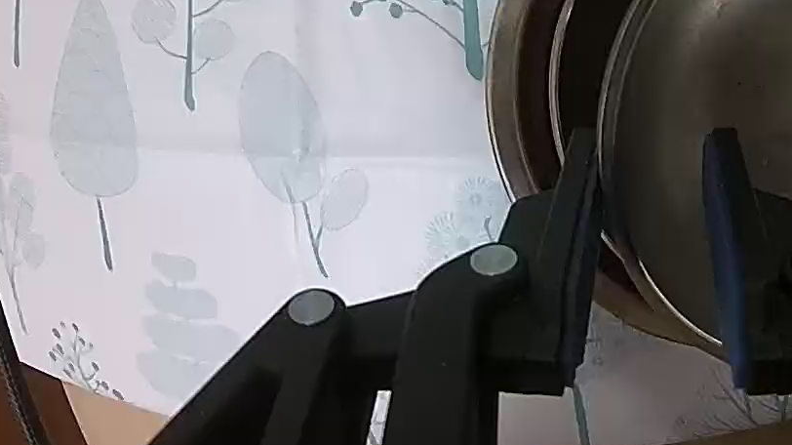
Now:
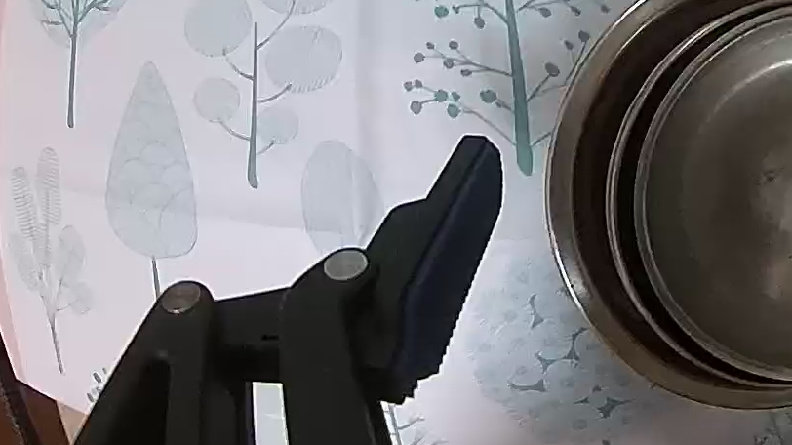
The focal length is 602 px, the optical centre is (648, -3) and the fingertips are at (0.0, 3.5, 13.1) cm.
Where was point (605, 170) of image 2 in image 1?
[548, 57]
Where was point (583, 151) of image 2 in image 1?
[532, 45]
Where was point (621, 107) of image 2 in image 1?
out of view
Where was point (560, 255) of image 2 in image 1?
[503, 165]
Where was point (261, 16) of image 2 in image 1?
out of view
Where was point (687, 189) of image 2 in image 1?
[663, 111]
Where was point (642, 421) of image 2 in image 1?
[612, 361]
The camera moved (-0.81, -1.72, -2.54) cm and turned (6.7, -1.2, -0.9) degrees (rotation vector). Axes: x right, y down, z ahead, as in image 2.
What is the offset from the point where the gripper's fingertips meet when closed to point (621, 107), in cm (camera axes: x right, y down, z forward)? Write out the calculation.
Same point in image 1: out of view, so can't triangulate
Depth ≈ 17.6 cm
Right of the camera = (x - centre x) · depth / focal length = (621 - 648) · 17.6 / 602 = -0.8 cm
Down from the camera = (y - centre y) · depth / focal length = (107 - (-3)) · 17.6 / 602 = 3.2 cm
Offset = (right, down, depth) - fingertips = (-0.8, 3.2, 17.6) - (0.0, 3.5, 13.1) = (-0.8, -0.3, 4.5) cm
Is that point where the fingertips would close? no
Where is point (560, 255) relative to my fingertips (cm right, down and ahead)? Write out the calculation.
Same point in image 1: (503, 165)
Lens distortion: noticeable, but triangulation still works here
With the camera's turn undone = (503, 165) rotated by (-6.7, 1.2, 0.9) degrees = (507, 240)
Parallax in x = 507 - 560 = -53 px
Pixels from centre = 507 - 648 = -141 px
Depth = (focal length · move right - pixels from centre · move ahead) / parallax = (602 · (-0.81) - (-141) · (-2.54)) / (-53) = (-487.62 - 358.14) / (-53) = -845.76 / (-53) = 16.0 cm
Right of the camera ≈ -2.5 cm
Down from the camera ≈ 7.4 cm
Offset = (right, down, depth) - fingertips = (-2.5, 7.4, 16.0) - (0.0, 3.5, 13.1) = (-2.5, 3.9, 2.9) cm
Is that point where the fingertips would close? no
